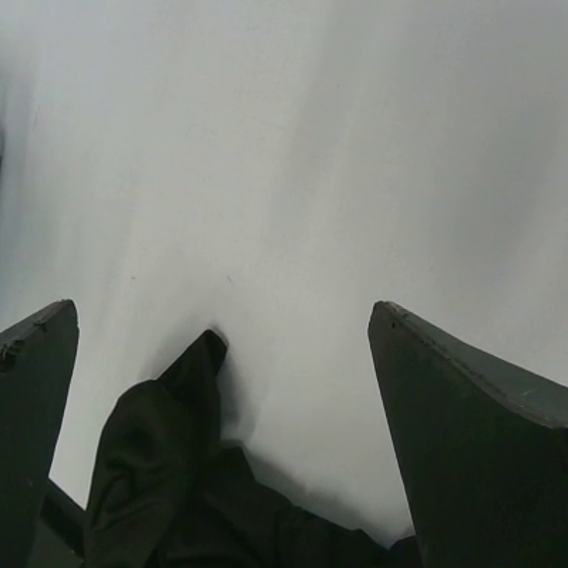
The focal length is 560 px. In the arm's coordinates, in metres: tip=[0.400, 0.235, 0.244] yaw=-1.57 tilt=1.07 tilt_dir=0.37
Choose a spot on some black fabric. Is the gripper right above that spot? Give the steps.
Black fabric: pixel (181, 507)
Where the gripper would land: (430, 296)
Offset right in the image ≈ -0.149 m
Offset up in the image ≈ -0.138 m
Image right, in the arm's axes = (cos(yaw), sin(yaw)) = (cos(-1.57), sin(-1.57)) = (0.001, -1.000)
Image up, in the arm's axes = (-sin(yaw), cos(yaw)) = (1.000, 0.001)
Move = offset right · image right + offset up · image up = -0.149 · (0.001, -1.000) + (-0.138) · (1.000, 0.001) = (-0.138, 0.149) m
Goal = tip + move = (0.400, 0.235) + (-0.138, 0.149) = (0.262, 0.384) m
Distance to move = √((-0.138)² + 0.149²) = 0.203 m
Lined up (within 0.02 m)? 0.203 ≥ 0.02, so no
